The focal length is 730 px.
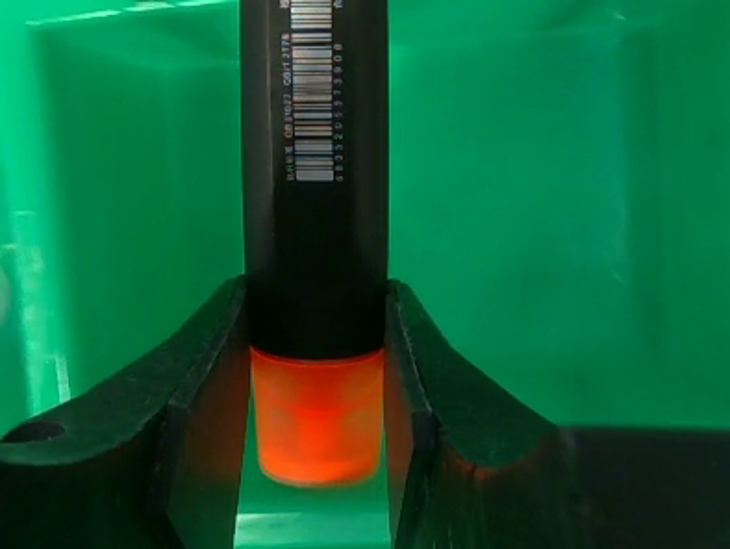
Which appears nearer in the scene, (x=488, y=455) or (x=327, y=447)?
(x=488, y=455)

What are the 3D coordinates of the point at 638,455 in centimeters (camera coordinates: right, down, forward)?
(1.2, 0.8, 3.4)

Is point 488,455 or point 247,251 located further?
point 247,251

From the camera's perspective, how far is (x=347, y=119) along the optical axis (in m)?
0.127

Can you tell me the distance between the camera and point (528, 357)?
22.2 cm

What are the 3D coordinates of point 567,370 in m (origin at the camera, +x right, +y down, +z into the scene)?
(0.060, 0.028, 0.221)

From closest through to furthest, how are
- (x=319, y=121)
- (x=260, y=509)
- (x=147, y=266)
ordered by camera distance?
(x=319, y=121) → (x=260, y=509) → (x=147, y=266)

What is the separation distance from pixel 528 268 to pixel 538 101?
0.161 feet

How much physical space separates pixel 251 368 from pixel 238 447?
0.017 metres

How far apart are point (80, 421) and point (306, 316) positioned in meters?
0.059

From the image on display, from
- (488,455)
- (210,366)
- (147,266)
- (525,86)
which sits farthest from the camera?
(525,86)

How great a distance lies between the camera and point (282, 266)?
0.133 m

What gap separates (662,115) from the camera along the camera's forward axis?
0.656 feet

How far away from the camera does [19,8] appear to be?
0.138 m

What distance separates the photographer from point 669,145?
19.8 centimetres

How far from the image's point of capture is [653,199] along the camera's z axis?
208mm

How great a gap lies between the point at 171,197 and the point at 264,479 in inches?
3.93

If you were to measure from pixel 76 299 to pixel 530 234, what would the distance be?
128 mm

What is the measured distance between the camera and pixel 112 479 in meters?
0.064

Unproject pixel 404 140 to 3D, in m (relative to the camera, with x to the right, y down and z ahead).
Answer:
(0.012, -0.040, 0.215)

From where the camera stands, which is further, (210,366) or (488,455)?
(210,366)

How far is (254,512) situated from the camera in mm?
153

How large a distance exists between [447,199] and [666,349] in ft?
0.247
